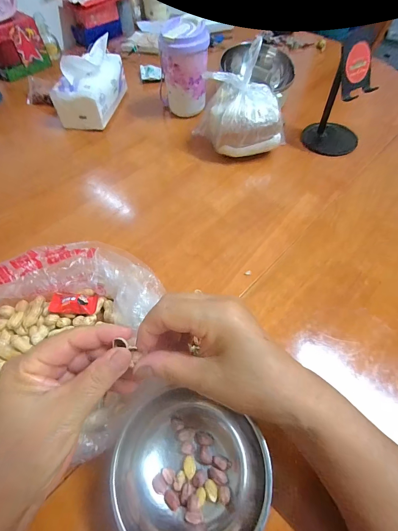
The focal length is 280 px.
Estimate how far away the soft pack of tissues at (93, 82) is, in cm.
55.1
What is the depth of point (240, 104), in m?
0.403
